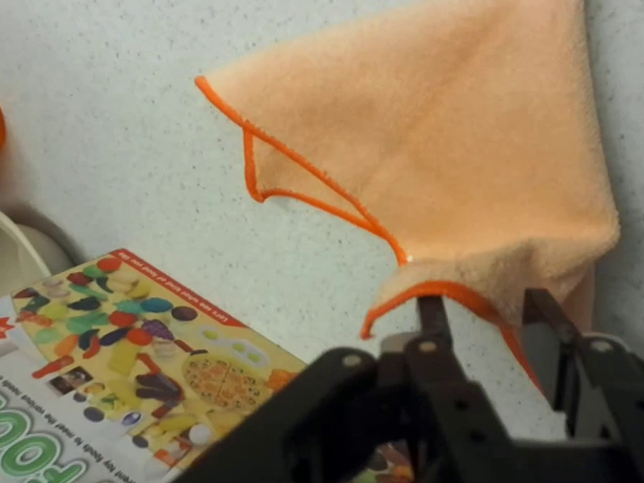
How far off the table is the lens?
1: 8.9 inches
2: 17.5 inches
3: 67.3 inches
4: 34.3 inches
1
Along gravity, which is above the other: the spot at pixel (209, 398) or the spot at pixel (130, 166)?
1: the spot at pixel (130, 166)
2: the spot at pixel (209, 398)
2
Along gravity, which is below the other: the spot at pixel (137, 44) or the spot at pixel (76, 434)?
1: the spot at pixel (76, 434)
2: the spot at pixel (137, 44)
2
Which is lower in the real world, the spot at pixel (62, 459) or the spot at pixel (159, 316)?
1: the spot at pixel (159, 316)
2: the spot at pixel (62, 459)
1
